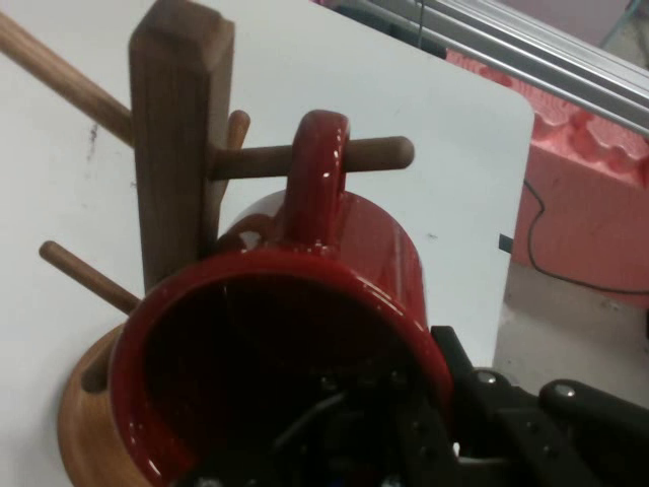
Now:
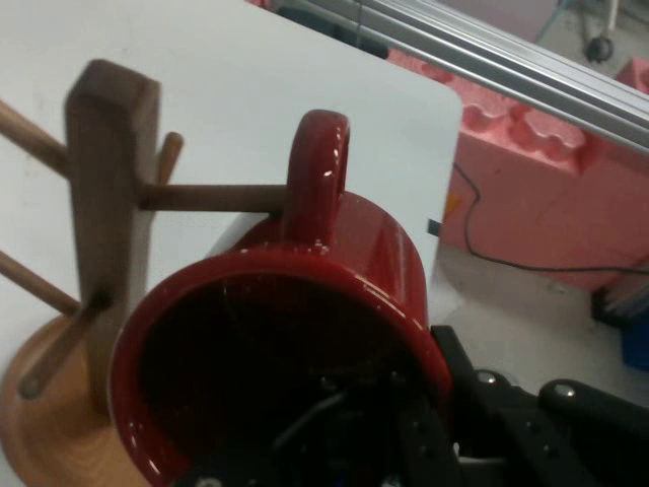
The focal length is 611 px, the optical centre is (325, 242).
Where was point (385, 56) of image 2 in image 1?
[444, 57]
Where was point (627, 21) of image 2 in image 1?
out of view
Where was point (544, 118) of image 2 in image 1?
[607, 127]
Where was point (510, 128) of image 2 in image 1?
[571, 137]
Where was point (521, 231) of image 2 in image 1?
[576, 244]
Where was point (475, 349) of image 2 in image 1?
[523, 365]
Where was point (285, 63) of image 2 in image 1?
[349, 63]
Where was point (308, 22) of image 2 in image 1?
[367, 23]
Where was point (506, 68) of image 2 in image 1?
[573, 74]
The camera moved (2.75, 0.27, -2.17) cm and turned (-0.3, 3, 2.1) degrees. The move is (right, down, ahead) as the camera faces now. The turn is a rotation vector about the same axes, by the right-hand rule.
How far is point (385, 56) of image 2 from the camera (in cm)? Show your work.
Match in image 1: (444, 57)
Lens distortion: small
Corrected for the turn = (444, 57) rotated by (0.3, -3, -2.1) degrees = (404, 51)
Shift in x = 404 - 385 = 19 px
Pixels from centre = 404 - 325 = 79 px
Depth = (focal length * move right - pixels from centre * move ahead) / shift = (611 * 2.75 - 79 * (-2.17)) / 19 = (1680.25 - (-171.43)) / 19 = 1851.68 / 19 = 97.5 cm
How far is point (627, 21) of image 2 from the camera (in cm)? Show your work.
Match in image 1: out of view, so can't triangulate
Estimated depth ~ 242.1 cm
